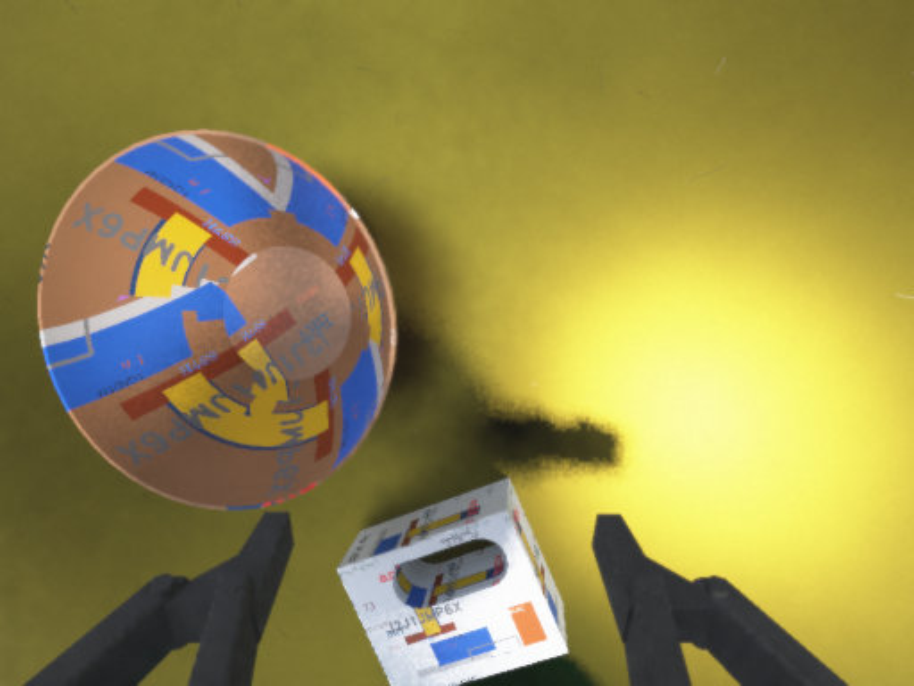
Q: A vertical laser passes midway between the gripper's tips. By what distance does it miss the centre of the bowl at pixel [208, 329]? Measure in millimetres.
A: 83 millimetres
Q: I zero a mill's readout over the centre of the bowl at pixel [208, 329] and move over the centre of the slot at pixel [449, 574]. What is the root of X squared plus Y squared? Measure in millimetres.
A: 102 millimetres
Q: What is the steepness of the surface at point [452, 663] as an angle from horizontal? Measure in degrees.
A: 0 degrees
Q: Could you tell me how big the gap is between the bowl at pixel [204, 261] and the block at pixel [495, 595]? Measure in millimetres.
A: 39 millimetres
